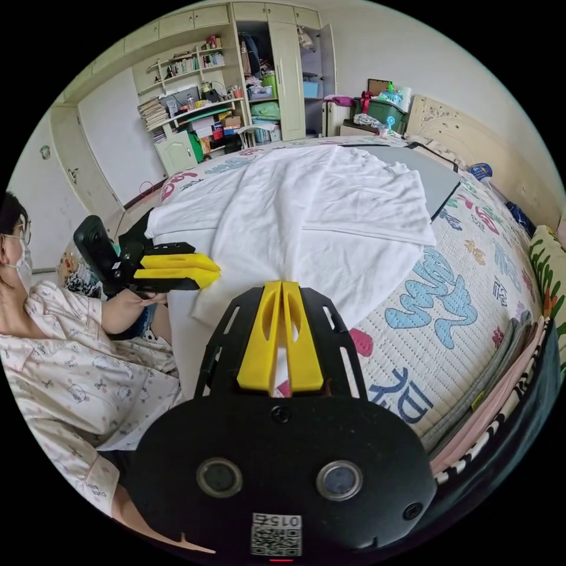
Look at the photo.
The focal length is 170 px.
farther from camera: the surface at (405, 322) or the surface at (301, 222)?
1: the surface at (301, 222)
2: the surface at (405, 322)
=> 1
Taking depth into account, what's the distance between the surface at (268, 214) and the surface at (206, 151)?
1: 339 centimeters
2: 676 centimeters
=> 1
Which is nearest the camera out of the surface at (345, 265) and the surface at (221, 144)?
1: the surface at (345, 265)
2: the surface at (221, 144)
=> 1
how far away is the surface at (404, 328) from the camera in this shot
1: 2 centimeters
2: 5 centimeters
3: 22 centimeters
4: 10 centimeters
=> 3
